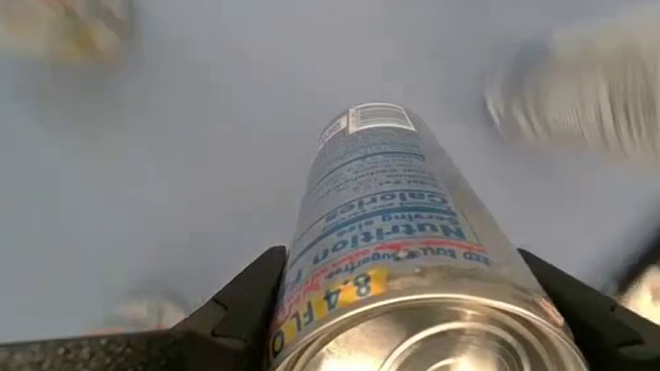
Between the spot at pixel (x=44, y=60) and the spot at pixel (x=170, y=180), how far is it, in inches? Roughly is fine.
4in.
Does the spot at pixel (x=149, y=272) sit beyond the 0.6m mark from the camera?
No.
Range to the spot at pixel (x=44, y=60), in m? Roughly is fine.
0.25m.
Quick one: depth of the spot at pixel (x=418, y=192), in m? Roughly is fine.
0.08m.
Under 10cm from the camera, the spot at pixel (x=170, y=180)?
No.
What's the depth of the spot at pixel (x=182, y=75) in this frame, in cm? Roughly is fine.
25cm.
